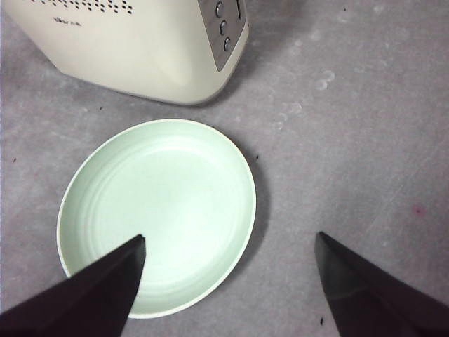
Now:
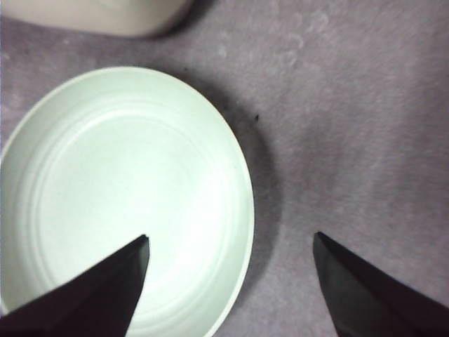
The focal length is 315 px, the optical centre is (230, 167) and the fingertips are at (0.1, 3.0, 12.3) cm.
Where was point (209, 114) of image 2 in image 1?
[231, 149]
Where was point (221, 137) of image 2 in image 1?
[236, 163]
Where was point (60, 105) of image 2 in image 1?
[128, 139]
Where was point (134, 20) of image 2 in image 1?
[184, 95]
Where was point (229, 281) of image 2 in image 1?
[232, 254]
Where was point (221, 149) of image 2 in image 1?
[235, 171]
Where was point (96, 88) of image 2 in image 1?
[155, 131]
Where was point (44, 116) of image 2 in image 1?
[116, 145]
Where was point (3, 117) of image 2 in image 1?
[74, 147]
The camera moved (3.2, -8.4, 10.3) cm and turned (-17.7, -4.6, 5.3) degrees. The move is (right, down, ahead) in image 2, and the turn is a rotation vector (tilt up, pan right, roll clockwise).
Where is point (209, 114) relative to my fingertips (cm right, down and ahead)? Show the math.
Same point in image 1: (231, 149)
Lens distortion: small
Corrected for the turn = (231, 149) rotated by (17.7, 4.6, -5.3) degrees = (251, 45)
Parallax in y = 45 - 114 = -69 px
Pixels from centre = 45 - 167 = -122 px
Depth = (focal length · move down - pixels from centre · move ahead) / parallax = (315 · (-8.4) - (-122) · 10.3) / (-69) = (-2646 - (-1256.6)) / (-69) = -1389.4 / (-69) = 20.1 cm
Right of the camera = (x - centre x) · depth / focal length = (209 - 230) · 20.1 / 315 = -1.3 cm
Down from the camera = (y - centre y) · depth / focal length = (114 - 167) · 20.1 / 315 = -3.4 cm
From the fingertips = (right, down, depth) - fingertips = (-1.3, -3.4, 20.1) - (0.1, 3.0, 12.3) = (-1.4, -6.4, 7.8) cm
Between the fingers? no
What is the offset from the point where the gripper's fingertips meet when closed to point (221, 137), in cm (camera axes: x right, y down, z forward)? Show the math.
Same point in image 1: (236, 163)
Lens distortion: small
Corrected for the turn = (236, 163) rotated by (17.7, 4.6, -5.3) degrees = (257, 60)
Parallax in y = 60 - 137 = -77 px
Pixels from centre = 60 - 167 = -107 px
Depth = (focal length · move down - pixels from centre · move ahead) / parallax = (315 · (-8.4) - (-107) · 10.3) / (-77) = (-2646 - (-1102.1)) / (-77) = -1543.9 / (-77) = 20.1 cm
Right of the camera = (x - centre x) · depth / focal length = (221 - 230) · 20.1 / 315 = -0.6 cm
Down from the camera = (y - centre y) · depth / focal length = (137 - 167) · 20.1 / 315 = -1.9 cm
From the fingertips = (right, down, depth) - fingertips = (-0.6, -1.9, 20.1) - (0.1, 3.0, 12.3) = (-0.7, -4.9, 7.8) cm
Between the fingers? no
